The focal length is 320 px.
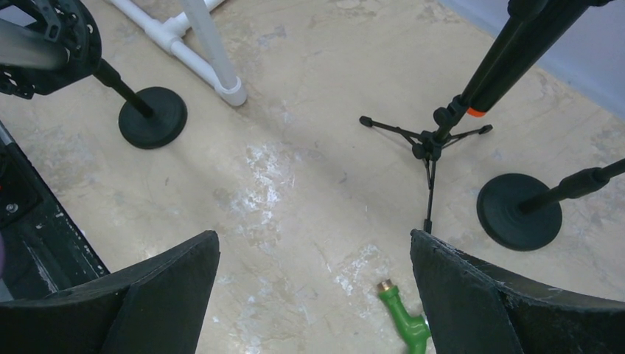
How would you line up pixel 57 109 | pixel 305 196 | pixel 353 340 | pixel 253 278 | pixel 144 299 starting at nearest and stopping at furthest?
pixel 144 299 → pixel 353 340 → pixel 253 278 → pixel 305 196 → pixel 57 109

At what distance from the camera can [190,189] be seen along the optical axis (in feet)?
1.594

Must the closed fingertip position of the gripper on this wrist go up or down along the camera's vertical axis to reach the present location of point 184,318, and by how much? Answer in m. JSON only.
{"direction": "down", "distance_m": 0.020}

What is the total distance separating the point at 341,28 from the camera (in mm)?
568

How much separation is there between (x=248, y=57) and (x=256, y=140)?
0.164 meters

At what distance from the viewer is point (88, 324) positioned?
0.063 metres

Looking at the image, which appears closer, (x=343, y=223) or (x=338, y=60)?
(x=343, y=223)

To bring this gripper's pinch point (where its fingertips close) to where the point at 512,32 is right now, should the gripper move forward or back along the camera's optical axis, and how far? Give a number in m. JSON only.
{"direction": "forward", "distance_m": 0.091}

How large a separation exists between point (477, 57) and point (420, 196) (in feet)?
0.886

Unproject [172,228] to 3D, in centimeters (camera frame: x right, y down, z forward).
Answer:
(-21.5, 6.9, 46.8)

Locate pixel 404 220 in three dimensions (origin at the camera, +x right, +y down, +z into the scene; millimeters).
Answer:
(123, 56, 454)

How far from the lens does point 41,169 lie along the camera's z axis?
1.672 ft

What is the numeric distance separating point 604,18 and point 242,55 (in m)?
0.548

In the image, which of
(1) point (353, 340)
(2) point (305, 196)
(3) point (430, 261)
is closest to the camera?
(3) point (430, 261)

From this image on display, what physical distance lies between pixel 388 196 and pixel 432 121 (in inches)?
5.67

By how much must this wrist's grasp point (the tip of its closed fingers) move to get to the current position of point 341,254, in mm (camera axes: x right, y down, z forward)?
(34, 75, 295)

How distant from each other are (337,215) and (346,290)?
0.339 ft

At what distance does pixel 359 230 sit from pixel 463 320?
36.0 cm

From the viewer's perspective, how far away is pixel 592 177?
310 millimetres

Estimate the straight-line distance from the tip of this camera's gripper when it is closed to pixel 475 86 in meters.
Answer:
0.265

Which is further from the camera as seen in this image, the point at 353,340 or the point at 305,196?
the point at 305,196

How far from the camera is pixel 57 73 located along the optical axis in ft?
0.974

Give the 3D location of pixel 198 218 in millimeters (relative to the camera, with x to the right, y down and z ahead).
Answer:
(-177, 55, 470)

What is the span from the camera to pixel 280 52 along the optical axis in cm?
55.8

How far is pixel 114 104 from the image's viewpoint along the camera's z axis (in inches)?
21.33

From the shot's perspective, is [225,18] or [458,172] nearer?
[458,172]

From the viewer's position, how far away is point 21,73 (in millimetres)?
286
